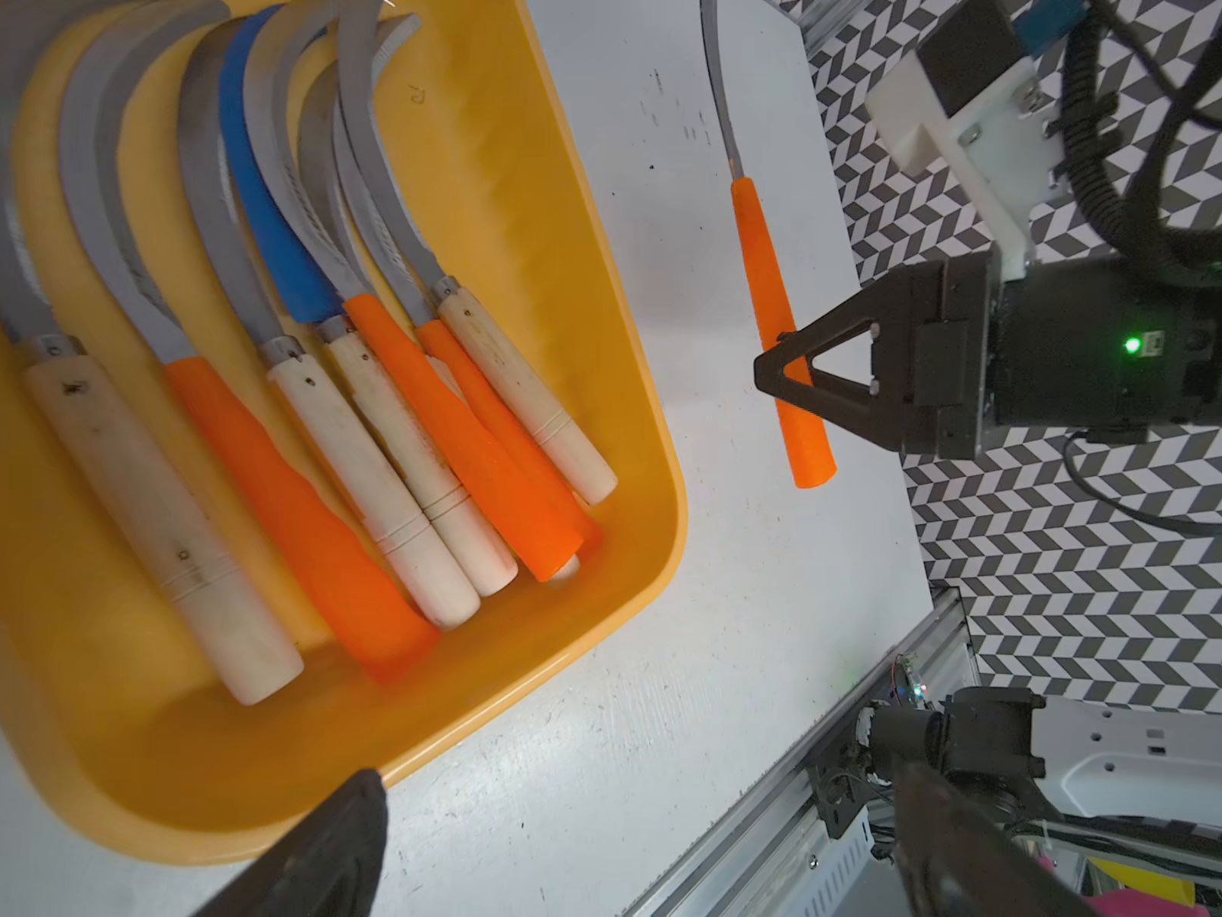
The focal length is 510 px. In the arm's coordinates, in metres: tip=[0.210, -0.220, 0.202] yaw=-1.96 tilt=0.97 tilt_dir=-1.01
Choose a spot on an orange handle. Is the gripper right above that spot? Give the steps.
Orange handle: pixel (385, 635)
Where the gripper would land: (352, 693)
Gap right in the picture ≈ 0.008 m
Gap up in the picture ≈ 0.022 m
Picture right, in the arm's axes = (cos(yaw), sin(yaw)) = (cos(-1.96), sin(-1.96)) = (-0.379, -0.925)
Picture up, in the arm's axes = (-sin(yaw), cos(yaw)) = (0.925, -0.379)
Move = gap right × picture right + gap up × picture up = 0.008 × (-0.379, -0.925) + 0.022 × (0.925, -0.379) = (0.017, -0.016) m
Target = tip + move = (0.210, -0.220) + (0.017, -0.016) = (0.227, -0.236) m
Distance to move = √(0.017² + (-0.016)²) = 0.023 m
Lined up (within 0.02 m)? 0.023 ≥ 0.02, so no
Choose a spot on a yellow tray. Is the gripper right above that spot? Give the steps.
Yellow tray: pixel (182, 775)
Where the gripper would land: (352, 693)
Gap right in the picture ≈ -0.053 m
Gap up in the picture ≈ -0.021 m
Picture right, in the arm's axes = (cos(yaw), sin(yaw)) = (cos(-1.96), sin(-1.96)) = (-0.379, -0.925)
Picture up, in the arm's axes = (-sin(yaw), cos(yaw)) = (0.925, -0.379)
Move = gap right × picture right + gap up × picture up = -0.053 × (-0.379, -0.925) + (-0.021) × (0.925, -0.379) = (0.001, 0.057) m
Target = tip + move = (0.210, -0.220) + (0.001, 0.057) = (0.211, -0.163) m
Distance to move = √(0.001² + 0.057²) = 0.057 m
Lined up (within 0.02 m)? 0.057 ≥ 0.02, so no
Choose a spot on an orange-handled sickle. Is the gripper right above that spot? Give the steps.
Orange-handled sickle: pixel (512, 501)
Where the gripper would land: (352, 693)
Gap right in the picture ≈ 0.052 m
Gap up in the picture ≈ 0.077 m
Picture right, in the arm's axes = (cos(yaw), sin(yaw)) = (cos(-1.96), sin(-1.96)) = (-0.379, -0.925)
Picture up, in the arm's axes = (-sin(yaw), cos(yaw)) = (0.925, -0.379)
Move = gap right × picture right + gap up × picture up = 0.052 × (-0.379, -0.925) + 0.077 × (0.925, -0.379) = (0.052, -0.077) m
Target = tip + move = (0.210, -0.220) + (0.052, -0.077) = (0.262, -0.297) m
Distance to move = √(0.052² + (-0.077)²) = 0.093 m
Lined up (within 0.02 m)? 0.093 ≥ 0.02, so no
